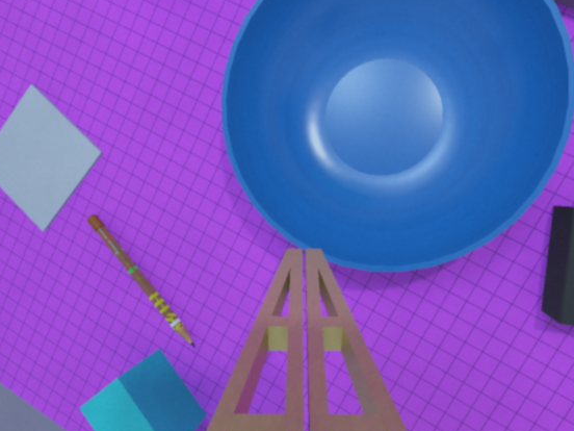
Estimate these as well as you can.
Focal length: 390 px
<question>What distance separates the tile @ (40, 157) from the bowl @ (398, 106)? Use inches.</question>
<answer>10.1 in</answer>
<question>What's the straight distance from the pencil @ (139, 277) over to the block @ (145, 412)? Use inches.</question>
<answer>3.4 in</answer>
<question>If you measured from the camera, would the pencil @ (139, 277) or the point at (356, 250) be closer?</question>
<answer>the point at (356, 250)</answer>
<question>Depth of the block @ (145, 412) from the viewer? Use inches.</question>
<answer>9.2 in</answer>
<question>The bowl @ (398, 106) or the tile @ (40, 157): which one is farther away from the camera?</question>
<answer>the tile</answer>
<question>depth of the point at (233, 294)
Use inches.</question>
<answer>10.4 in</answer>
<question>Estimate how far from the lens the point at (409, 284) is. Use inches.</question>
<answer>9.3 in</answer>
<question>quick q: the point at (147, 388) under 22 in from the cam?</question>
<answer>yep</answer>
